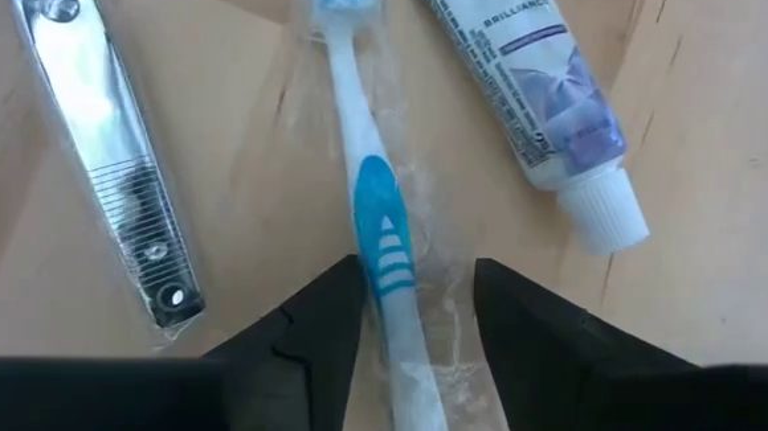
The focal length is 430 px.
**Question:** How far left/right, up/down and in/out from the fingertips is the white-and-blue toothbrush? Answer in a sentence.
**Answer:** Along the gripper's own axes, the white-and-blue toothbrush is offset from the fingertips by 13 millimetres to the left, 19 millimetres up and 6 millimetres back.

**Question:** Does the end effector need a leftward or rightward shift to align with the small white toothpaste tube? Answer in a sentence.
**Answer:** In this image, the small white toothpaste tube sits on the gripper's right.

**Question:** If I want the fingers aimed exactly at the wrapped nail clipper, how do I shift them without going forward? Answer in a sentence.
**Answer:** For a straight-on approach to the wrapped nail clipper, shift the end effector 70 millimetres to the left and 32 millimetres up.

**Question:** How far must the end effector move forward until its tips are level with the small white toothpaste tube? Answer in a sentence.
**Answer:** Along where the gripper points, the separation between its tips and the small white toothpaste tube is 8 millimetres.

